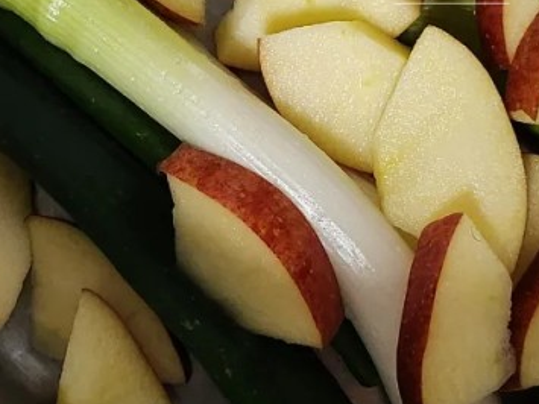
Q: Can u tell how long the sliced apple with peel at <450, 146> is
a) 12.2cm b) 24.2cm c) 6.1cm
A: c)
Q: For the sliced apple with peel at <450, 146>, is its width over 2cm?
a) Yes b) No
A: a)
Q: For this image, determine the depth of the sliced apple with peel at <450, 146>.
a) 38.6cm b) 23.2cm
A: a)
